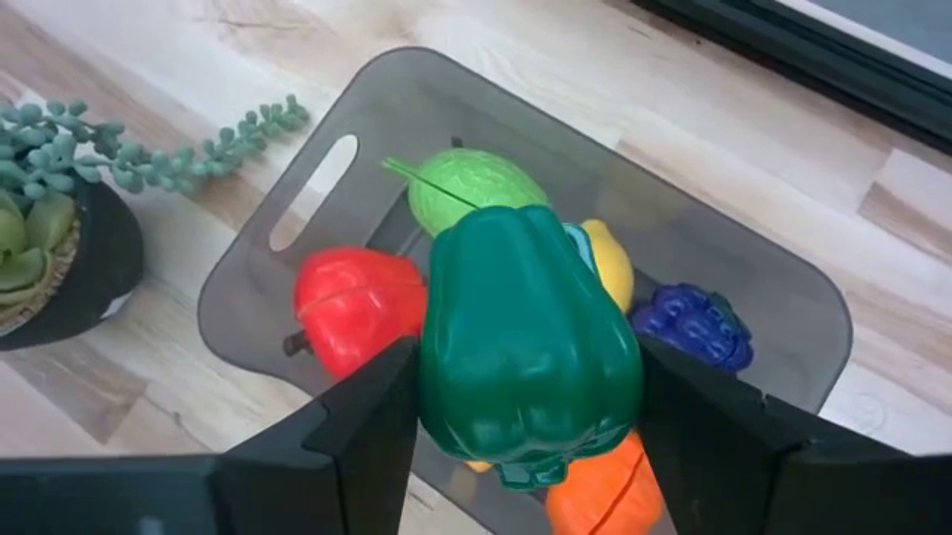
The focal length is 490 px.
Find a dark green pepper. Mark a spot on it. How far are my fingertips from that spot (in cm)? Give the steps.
Where the fingertips would meet: at (524, 353), depth ≈ 10.9 cm
Dark green pepper: at (530, 357), depth ≈ 8.3 cm
Ahead = object depth − fingertip depth = 8.3 − 10.9 = -2.6 cm
Right of the fingertips ≈ -0.2 cm
Down from the fingertips ≈ -0.4 cm
Total distance = √(ahead² + right² + down²) = √((-2.6)² + (-0.2)² + (-0.4)²) = 2.6 cm
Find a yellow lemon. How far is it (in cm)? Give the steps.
Location: (616, 272)
Edges: (595, 220), (630, 307)
Size in the image = √((630 − 595)² + (307 − 220)²) = 94 px
Actual size ≈ 4.1 cm
Distance from the camera = focal length × actual size ÷ size in the image = 490 × 4.1 ÷ 94 = 21.4 cm
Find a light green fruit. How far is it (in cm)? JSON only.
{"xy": [467, 171], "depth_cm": 20.7}
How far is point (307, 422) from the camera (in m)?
0.07
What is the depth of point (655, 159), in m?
0.25
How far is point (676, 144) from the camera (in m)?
0.25
